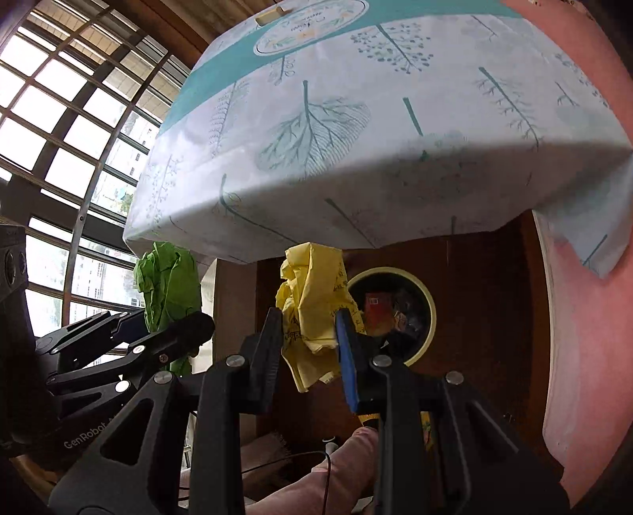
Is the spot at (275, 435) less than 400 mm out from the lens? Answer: Nope.
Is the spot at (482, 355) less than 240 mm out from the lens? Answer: Nope.
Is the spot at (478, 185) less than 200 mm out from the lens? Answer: Yep.
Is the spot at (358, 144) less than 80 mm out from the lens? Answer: Nope.
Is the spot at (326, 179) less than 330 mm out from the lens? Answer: Yep.
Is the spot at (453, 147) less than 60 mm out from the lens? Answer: Nope.
